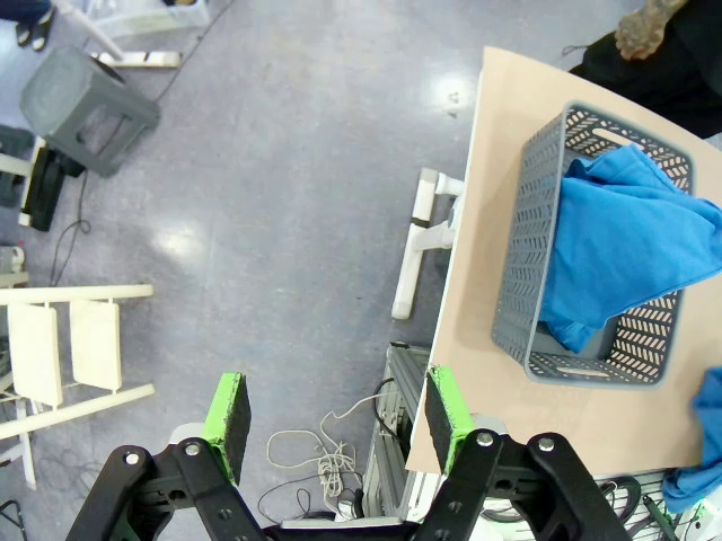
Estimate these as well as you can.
depth at the point at (428,27): 1.3 m
viewer distance to the point at (266,440): 1.4 m
the point at (184,44) depth: 1.3 m
the point at (316,213) observed depth: 1.3 m
depth to the point at (414,153): 1.3 m
the point at (432,55) camera depth: 1.3 m
the point at (588,371) depth estimate: 0.4 m
